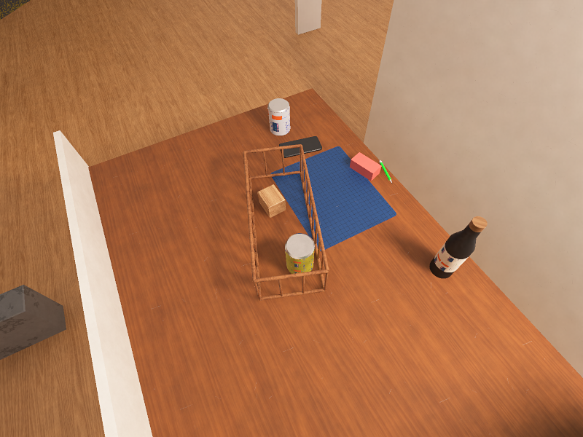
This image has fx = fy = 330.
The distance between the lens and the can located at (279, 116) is one hundred eleven centimetres.
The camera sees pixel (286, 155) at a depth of one hundred twelve centimetres.
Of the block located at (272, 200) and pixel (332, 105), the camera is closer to the block located at (272, 200).
